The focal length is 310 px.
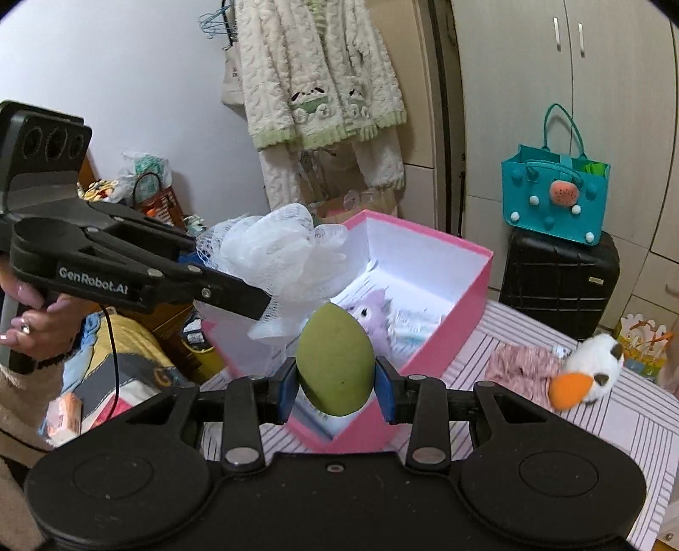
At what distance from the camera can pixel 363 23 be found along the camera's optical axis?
30.04 inches

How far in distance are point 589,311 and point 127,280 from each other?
3.367 ft

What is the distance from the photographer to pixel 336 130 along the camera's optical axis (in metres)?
0.90

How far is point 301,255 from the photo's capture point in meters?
0.15

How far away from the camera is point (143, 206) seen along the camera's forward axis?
3.559ft

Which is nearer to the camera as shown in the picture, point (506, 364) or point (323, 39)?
point (506, 364)

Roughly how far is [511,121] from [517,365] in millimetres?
817

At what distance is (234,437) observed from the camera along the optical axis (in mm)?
63

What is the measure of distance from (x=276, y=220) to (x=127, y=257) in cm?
7.6

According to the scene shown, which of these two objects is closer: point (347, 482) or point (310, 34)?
point (347, 482)

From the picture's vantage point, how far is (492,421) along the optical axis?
6.5cm

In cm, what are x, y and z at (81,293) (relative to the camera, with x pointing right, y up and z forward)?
(-10.4, 0.0, 9.9)

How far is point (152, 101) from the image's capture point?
1.00 meters

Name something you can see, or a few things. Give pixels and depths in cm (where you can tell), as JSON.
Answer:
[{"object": "black suitcase", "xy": [560, 288], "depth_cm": 73.5}, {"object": "striped table", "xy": [594, 424]}]

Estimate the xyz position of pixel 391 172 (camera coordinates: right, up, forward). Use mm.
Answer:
(234, 494, 1212)

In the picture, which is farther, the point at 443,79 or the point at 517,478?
the point at 443,79

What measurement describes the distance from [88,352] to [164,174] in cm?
76.1

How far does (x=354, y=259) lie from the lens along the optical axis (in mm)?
487
